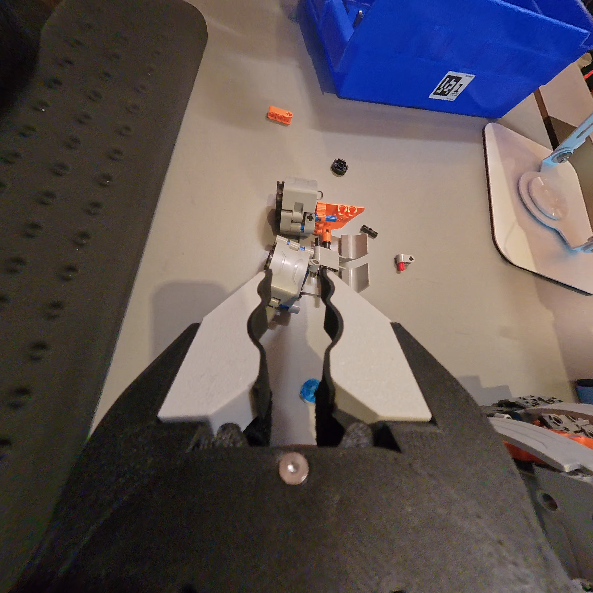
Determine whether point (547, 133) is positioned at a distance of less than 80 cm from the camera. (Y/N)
Y
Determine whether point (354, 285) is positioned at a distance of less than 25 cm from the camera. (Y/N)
Y
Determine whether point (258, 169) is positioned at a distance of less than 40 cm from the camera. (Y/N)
Y
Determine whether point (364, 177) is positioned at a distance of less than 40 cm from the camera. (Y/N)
Y
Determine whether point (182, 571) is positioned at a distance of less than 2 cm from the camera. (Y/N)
N
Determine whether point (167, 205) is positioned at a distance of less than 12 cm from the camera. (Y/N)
N
